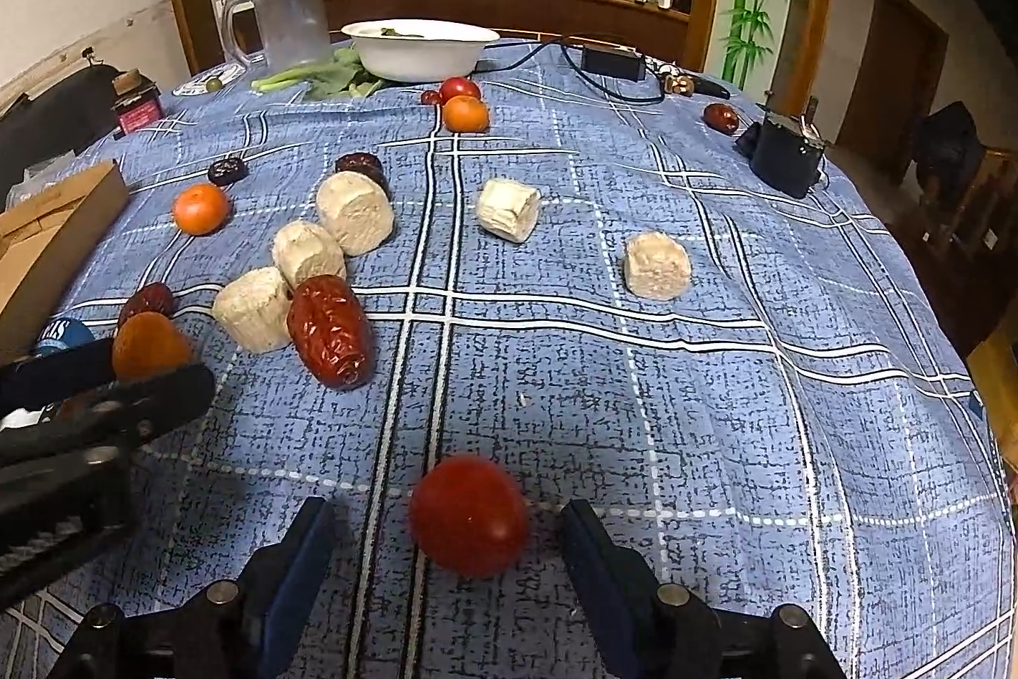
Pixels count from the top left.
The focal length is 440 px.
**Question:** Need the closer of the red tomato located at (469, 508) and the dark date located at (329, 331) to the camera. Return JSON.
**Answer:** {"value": "red tomato"}

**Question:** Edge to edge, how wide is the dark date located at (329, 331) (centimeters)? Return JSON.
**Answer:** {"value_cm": 2.7}

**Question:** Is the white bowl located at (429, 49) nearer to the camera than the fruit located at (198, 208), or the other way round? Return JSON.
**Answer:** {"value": "fruit"}

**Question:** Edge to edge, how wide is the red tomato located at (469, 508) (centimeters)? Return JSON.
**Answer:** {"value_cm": 3.1}

